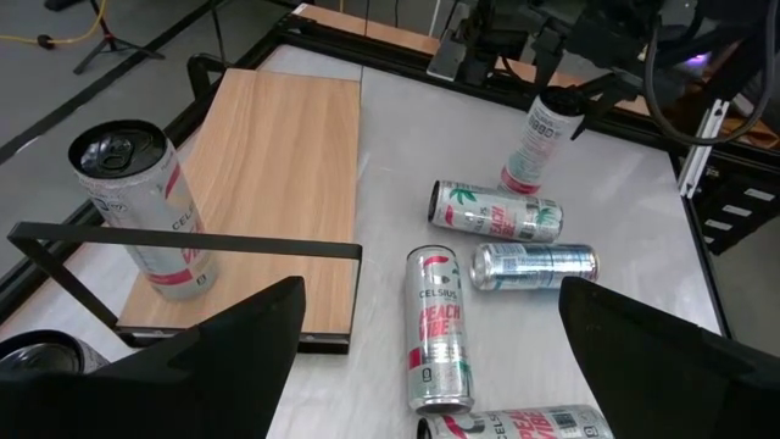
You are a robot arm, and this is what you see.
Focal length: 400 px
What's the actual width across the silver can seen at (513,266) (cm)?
5.0
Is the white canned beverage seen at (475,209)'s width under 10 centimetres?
Yes
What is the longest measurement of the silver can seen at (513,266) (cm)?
14.3
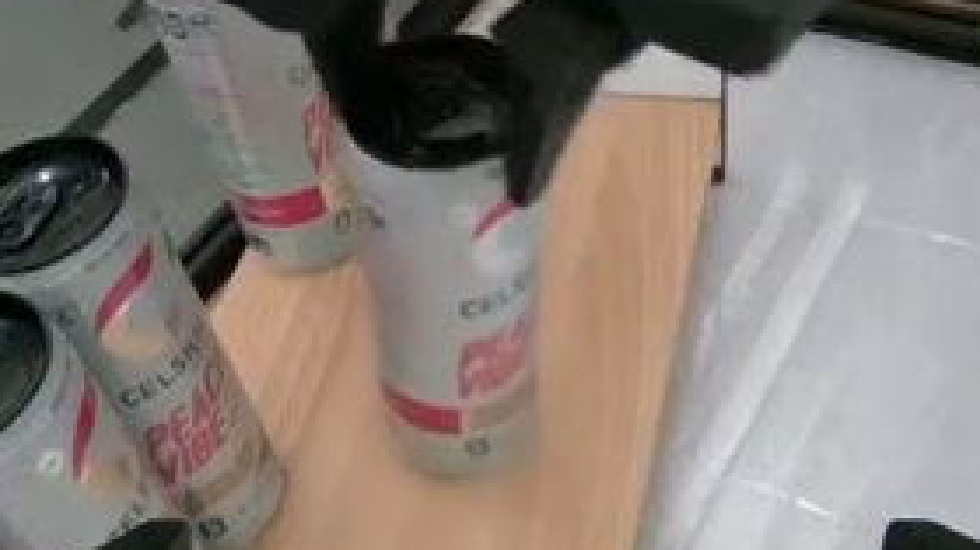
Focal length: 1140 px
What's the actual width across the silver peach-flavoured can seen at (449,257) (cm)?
5.1
